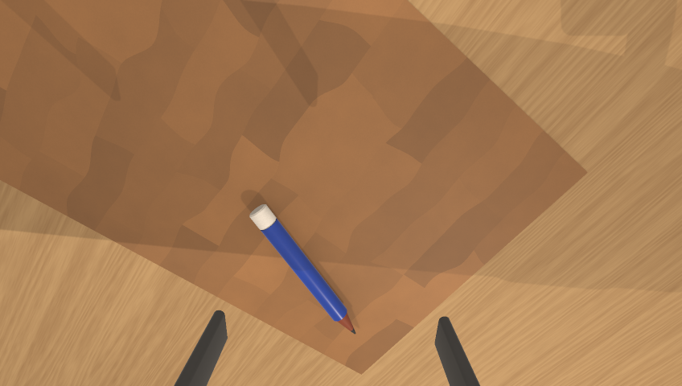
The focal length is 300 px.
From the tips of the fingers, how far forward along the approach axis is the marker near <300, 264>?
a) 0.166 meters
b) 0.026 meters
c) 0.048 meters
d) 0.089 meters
d) 0.089 meters
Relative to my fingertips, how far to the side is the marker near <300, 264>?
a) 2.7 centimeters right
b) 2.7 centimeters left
b) 2.7 centimeters left
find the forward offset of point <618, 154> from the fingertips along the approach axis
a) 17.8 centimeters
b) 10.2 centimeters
b) 10.2 centimeters
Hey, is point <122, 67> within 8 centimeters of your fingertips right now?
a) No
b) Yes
a) No
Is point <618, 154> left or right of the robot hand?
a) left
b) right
b) right
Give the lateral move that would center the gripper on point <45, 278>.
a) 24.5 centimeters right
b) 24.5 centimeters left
b) 24.5 centimeters left
